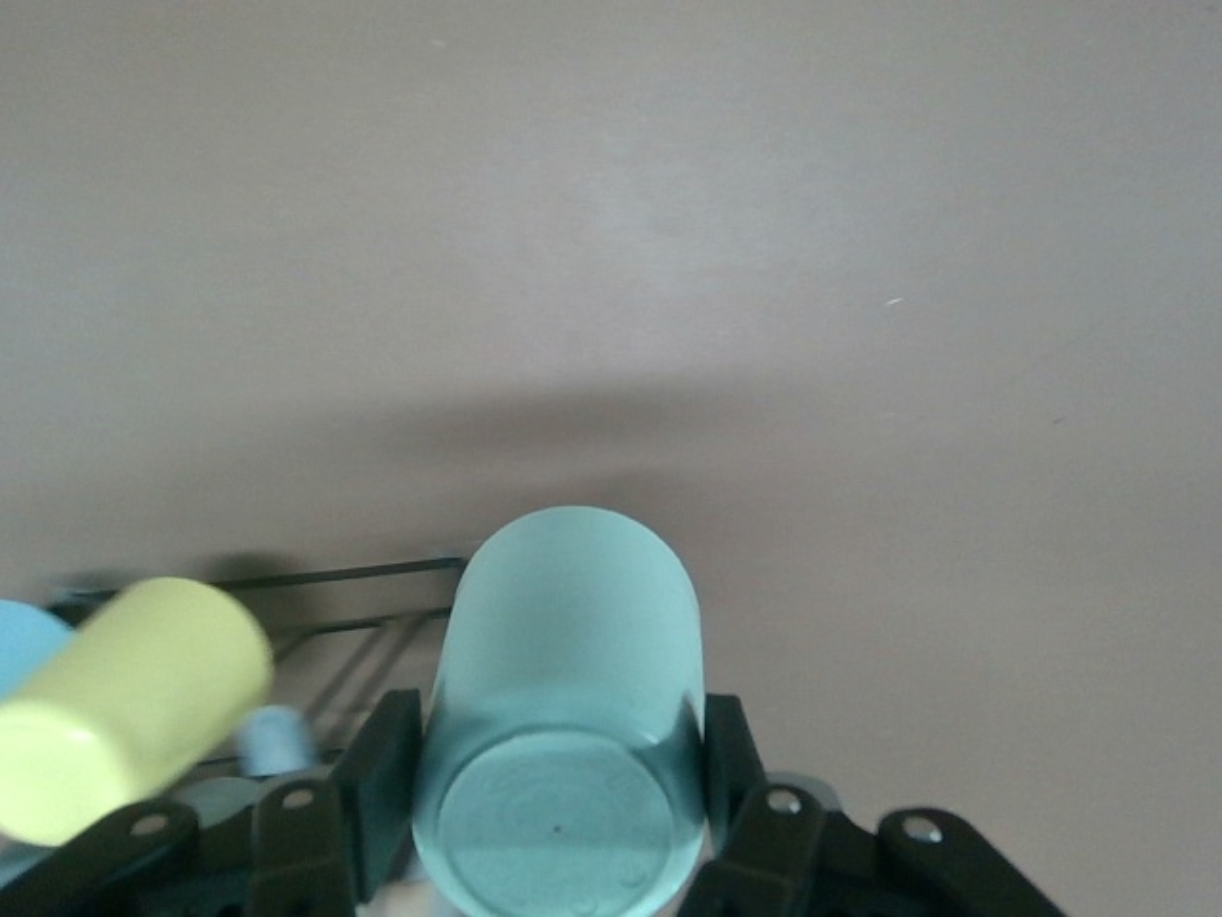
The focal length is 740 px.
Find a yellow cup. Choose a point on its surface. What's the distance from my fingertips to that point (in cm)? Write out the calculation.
Where the fingertips would meet: pixel (567, 730), depth ≈ 16.4 cm
Yellow cup: pixel (167, 667), depth ≈ 29.1 cm
Forward = object depth − fingertip depth = 29.1 − 16.4 = 12.7 cm
Right of the fingertips ≈ -16.7 cm
Down from the fingertips ≈ 2.2 cm
Distance = √(forward² + right² + down²) = √(12.7² + (-16.7)² + 2.2²) = 21.1 cm
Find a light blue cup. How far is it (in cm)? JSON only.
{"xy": [558, 784], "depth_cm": 13.3}
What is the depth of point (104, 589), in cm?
40.2
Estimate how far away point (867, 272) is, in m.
0.373
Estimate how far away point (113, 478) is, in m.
0.390
